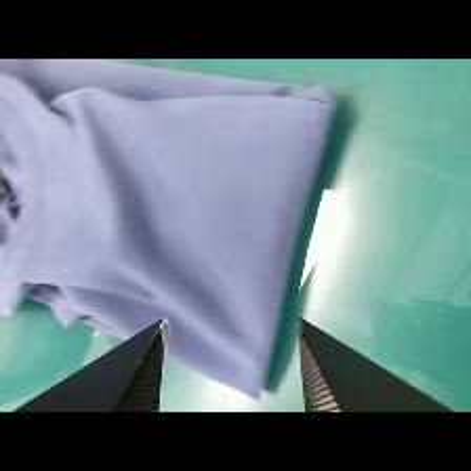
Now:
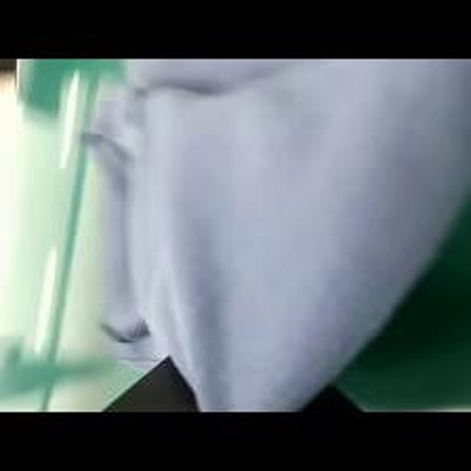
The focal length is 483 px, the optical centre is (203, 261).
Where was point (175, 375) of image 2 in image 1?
on the gripper
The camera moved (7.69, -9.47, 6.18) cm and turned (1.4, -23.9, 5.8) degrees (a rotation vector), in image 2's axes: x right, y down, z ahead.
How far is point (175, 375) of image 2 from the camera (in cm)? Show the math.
Same point in image 1: it moves with the camera, so can't triangulate
Estimated depth ≈ 12.1 cm
